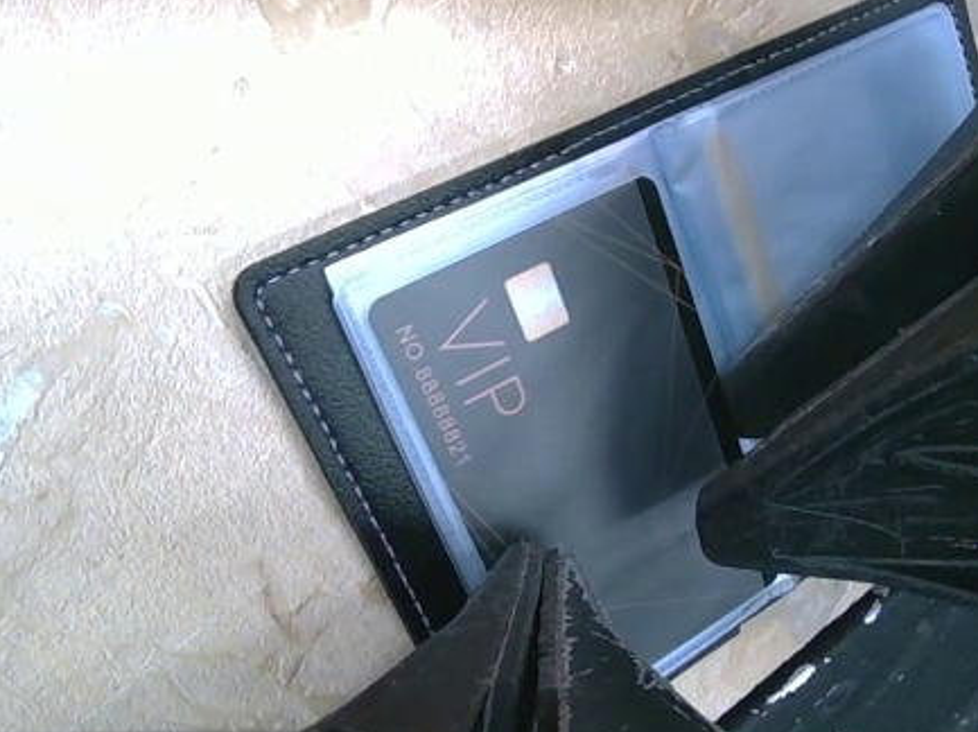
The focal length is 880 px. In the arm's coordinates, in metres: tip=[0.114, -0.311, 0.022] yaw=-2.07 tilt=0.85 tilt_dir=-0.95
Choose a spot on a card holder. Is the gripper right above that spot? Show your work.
Card holder: at (784, 145)
Where the gripper would land: (520, 556)
Error right in the image ≈ 0.051 m
Error up in the image ≈ 0.074 m
Image right, in the arm's axes = (cos(yaw), sin(yaw)) = (cos(-2.07), sin(-2.07)) = (-0.479, -0.878)
Image up, in the arm's axes = (-sin(yaw), cos(yaw)) = (0.878, -0.479)
Move = error right × image right + error up × image up = 0.051 × (-0.479, -0.878) + 0.074 × (0.878, -0.479) = (0.041, -0.080) m
Goal = tip + move = (0.114, -0.311) + (0.041, -0.080) = (0.155, -0.391) m
Distance to move = √(0.041² + (-0.080)²) = 0.090 m
Lined up (within 0.02 m)? 0.090 ≥ 0.02, so no
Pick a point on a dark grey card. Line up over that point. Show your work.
Dark grey card: at (547, 358)
Where the gripper would land: (520, 556)
Error right in the image ≈ 0.002 m
Error up in the image ≈ 0.034 m
Image right, in the arm's axes = (cos(yaw), sin(yaw)) = (cos(-2.07), sin(-2.07)) = (-0.479, -0.878)
Image up, in the arm's axes = (-sin(yaw), cos(yaw)) = (0.878, -0.479)
Move = error right × image right + error up × image up = 0.002 × (-0.479, -0.878) + 0.034 × (0.878, -0.479) = (0.029, -0.018) m
Goal = tip + move = (0.114, -0.311) + (0.029, -0.018) = (0.143, -0.329) m
Distance to move = √(0.029² + (-0.018)²) = 0.034 m
Lined up before the move (within 0.02 m)? 0.034 ≥ 0.02, so no
